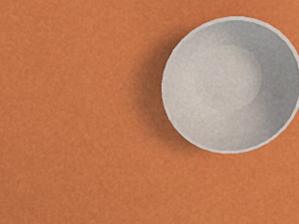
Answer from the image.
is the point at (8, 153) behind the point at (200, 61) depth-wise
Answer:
yes
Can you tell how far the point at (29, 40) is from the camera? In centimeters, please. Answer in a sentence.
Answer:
The point at (29, 40) is at a depth of 35.7 cm.
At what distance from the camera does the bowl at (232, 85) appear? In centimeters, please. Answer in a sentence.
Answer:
The bowl at (232, 85) is at a depth of 34.5 cm.
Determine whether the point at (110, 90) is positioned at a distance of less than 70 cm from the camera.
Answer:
yes
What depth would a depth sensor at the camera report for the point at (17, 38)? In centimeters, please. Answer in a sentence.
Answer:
The distance from the camera to the point at (17, 38) is 35.8 cm.
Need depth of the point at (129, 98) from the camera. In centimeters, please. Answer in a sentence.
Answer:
From where the picture was taken, the point at (129, 98) is about 36.6 cm away.
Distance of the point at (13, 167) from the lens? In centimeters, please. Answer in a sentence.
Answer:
The range from the camera to the point at (13, 167) is 41.1 cm.
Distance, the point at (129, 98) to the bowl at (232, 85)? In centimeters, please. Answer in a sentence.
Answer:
The bowl at (232, 85) lies at a distance from the point at (129, 98) of about 10.7 cm.
